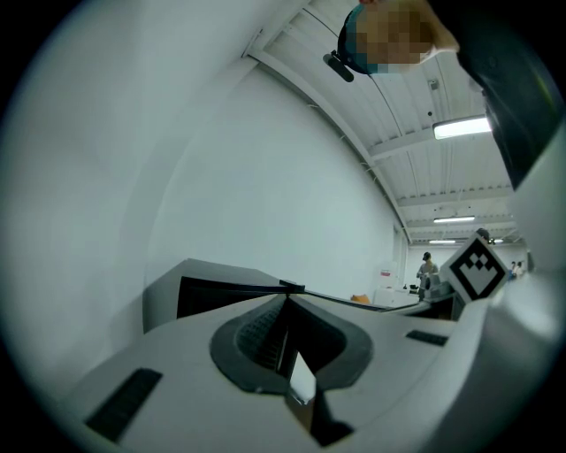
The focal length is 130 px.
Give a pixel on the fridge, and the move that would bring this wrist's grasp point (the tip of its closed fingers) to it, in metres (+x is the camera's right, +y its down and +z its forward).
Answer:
[221, 287], offset (-0.189, 0.127, 0.237)

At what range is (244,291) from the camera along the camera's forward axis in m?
0.379

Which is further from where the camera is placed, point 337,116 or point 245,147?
point 337,116

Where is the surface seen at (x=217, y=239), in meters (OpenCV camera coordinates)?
(-0.333, 0.068, 0.634)

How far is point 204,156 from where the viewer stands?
1.977 feet

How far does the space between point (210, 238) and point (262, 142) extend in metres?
0.715

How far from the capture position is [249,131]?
77.6 cm

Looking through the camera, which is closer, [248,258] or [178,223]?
[178,223]

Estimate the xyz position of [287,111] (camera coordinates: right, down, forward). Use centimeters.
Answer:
(3.6, -105.8, 100.4)

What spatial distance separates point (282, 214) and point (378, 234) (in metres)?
1.989

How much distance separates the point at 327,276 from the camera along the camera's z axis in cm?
112.9

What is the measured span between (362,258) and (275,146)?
162.9 centimetres

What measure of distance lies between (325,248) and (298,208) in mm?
435

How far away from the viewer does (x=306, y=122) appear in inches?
44.64

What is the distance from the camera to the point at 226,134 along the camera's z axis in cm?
67.9

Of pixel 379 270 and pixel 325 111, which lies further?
pixel 379 270

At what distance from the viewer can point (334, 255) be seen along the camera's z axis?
1203 mm

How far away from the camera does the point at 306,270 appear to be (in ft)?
3.224
